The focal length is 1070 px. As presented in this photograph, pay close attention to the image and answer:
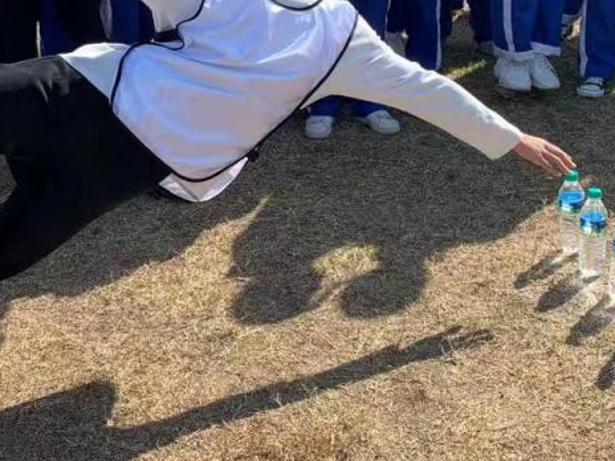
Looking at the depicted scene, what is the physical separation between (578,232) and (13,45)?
8.17ft

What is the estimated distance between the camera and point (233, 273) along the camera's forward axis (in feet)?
13.8

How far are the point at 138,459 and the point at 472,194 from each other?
7.33ft

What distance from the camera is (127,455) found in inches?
126

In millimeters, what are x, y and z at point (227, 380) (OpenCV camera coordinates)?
(-268, 489, 3552)

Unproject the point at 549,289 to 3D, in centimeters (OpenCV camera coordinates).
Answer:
(88, 21, 409)

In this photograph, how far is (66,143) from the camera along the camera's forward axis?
3.03 m

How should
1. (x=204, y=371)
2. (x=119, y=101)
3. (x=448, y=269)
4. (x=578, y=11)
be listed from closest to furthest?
(x=119, y=101) → (x=204, y=371) → (x=448, y=269) → (x=578, y=11)

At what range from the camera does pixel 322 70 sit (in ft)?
10.5

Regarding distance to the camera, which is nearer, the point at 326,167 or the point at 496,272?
the point at 496,272

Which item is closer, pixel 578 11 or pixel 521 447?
pixel 521 447

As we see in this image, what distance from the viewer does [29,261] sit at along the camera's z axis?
10.7 feet

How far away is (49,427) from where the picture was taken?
333 cm

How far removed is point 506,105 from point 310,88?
2.79 m

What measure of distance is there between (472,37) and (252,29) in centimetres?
399

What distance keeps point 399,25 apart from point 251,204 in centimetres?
184

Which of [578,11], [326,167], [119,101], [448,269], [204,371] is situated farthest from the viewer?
[578,11]

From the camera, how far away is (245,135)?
128 inches

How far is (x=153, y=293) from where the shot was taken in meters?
4.09

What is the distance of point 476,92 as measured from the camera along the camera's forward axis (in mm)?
5991

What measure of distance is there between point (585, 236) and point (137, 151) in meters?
1.87

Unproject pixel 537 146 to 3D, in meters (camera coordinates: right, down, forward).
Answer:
(0.72, -0.27, 3.46)

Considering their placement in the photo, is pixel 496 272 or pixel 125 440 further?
pixel 496 272
